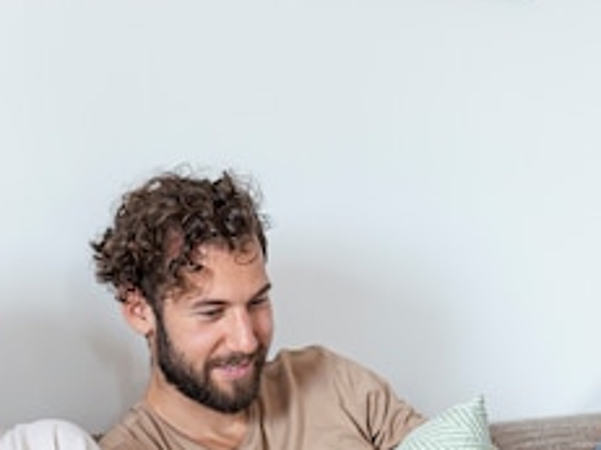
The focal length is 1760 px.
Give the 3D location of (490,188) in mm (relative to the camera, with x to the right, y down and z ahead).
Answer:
(322, -61, 3036)

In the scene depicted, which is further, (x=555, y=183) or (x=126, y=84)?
(x=555, y=183)

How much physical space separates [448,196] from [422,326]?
0.22m

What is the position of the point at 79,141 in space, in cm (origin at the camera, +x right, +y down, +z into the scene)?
(-32, -12, 254)

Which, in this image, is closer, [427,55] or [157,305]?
[157,305]

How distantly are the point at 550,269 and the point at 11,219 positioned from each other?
42.2 inches

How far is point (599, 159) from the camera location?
3192mm

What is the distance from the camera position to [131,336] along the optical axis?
256 cm

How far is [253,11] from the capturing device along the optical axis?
2.73 meters

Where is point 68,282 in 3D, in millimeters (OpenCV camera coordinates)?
(-332, 82, 2518)

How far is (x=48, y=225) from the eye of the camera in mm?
2500

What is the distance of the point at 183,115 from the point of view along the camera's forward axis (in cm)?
265

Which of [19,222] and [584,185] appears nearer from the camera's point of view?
[19,222]

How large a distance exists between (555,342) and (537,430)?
1.12 feet

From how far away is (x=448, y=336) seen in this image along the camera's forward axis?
2.98 m

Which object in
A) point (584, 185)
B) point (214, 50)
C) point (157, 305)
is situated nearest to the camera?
point (157, 305)

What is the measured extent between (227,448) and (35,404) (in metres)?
0.38

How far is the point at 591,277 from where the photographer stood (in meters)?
3.18

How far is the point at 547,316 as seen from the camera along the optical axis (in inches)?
123

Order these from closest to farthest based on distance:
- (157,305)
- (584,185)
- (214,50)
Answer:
(157,305) < (214,50) < (584,185)

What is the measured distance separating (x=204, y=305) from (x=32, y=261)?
1.29 ft

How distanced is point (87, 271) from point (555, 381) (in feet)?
3.23

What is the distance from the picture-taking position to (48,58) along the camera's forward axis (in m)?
2.51
